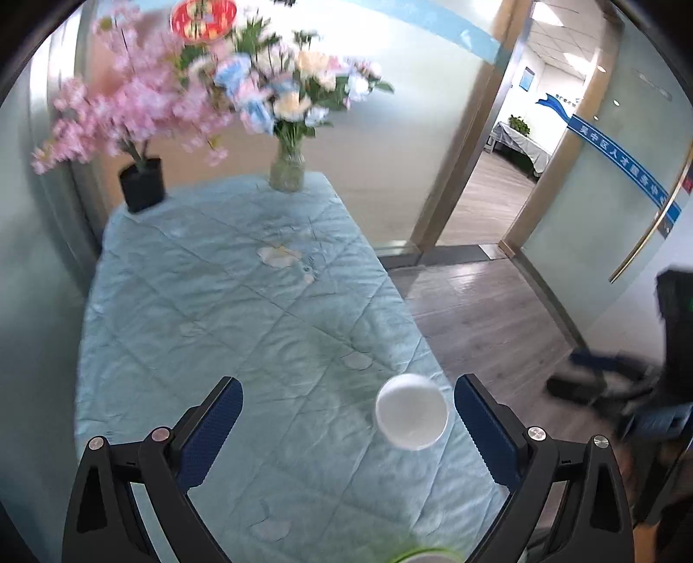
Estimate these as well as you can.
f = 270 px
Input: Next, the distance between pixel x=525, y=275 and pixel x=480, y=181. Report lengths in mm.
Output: 1592 mm
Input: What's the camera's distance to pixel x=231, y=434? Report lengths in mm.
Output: 283 mm
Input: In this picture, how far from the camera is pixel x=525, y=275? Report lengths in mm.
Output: 1561 mm
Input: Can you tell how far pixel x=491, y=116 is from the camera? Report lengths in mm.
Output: 719 mm
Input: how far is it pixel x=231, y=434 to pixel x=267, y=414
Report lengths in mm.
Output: 56 mm
